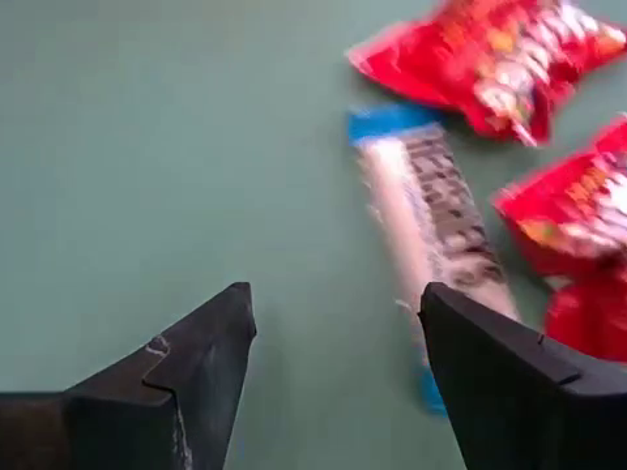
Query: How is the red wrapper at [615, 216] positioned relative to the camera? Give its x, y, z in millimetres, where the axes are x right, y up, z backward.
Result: (81, 5, -110)
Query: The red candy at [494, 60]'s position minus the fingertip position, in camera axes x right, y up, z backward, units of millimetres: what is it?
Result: (50, 74, -26)
